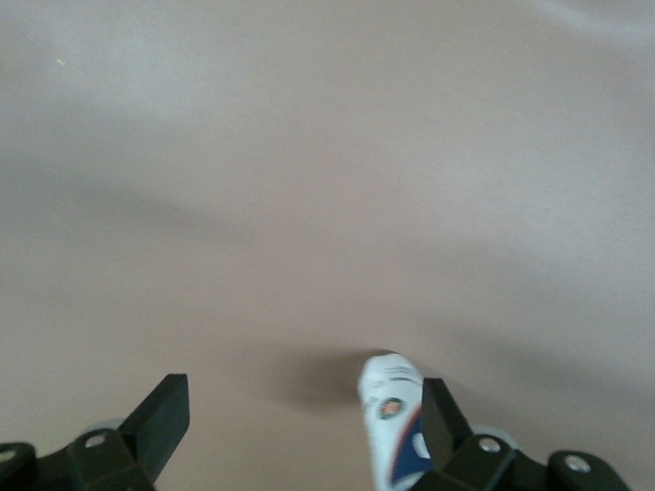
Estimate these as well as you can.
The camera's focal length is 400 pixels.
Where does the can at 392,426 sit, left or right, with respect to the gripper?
right
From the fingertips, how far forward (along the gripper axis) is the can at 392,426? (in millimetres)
about 194 mm
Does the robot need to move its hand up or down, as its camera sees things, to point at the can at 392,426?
down
